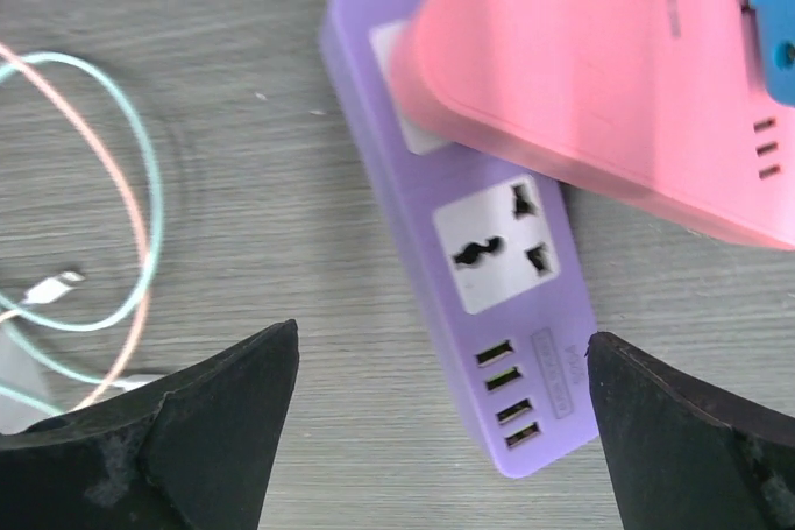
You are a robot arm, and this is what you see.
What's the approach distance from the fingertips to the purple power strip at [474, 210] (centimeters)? 2.7 cm
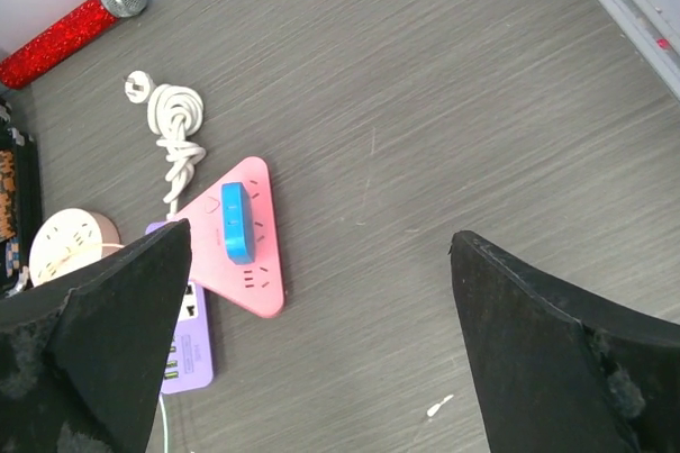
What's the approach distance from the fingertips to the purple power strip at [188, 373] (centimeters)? 6.2 cm
